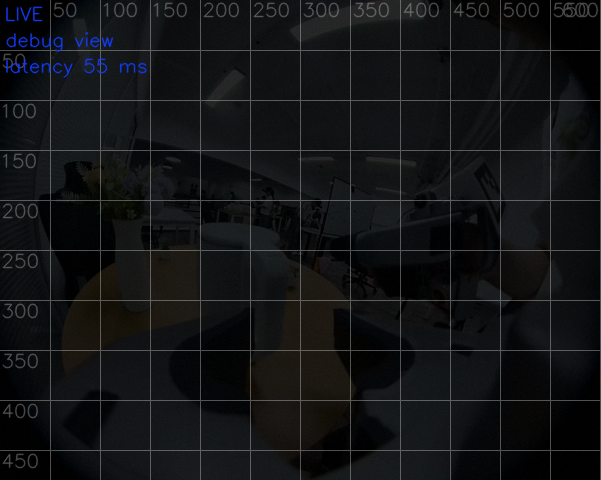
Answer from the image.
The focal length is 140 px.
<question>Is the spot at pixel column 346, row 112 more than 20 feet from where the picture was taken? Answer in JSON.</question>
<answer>{"value": false}</answer>
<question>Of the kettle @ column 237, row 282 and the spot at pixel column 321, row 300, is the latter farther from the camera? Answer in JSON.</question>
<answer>{"value": true}</answer>
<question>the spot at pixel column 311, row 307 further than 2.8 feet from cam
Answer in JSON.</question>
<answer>{"value": false}</answer>
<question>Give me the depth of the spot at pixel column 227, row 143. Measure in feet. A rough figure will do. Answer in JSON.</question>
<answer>{"value_ft": 10}</answer>
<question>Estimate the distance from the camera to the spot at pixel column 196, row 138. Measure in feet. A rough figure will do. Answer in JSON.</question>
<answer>{"value_ft": 8}</answer>
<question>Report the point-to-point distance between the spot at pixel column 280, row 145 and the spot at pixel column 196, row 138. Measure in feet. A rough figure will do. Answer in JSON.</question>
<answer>{"value_ft": 8}</answer>
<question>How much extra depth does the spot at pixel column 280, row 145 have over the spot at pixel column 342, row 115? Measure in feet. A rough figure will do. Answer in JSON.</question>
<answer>{"value_ft": 5}</answer>
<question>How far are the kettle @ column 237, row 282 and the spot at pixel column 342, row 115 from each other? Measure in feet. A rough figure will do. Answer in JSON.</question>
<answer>{"value_ft": 12}</answer>
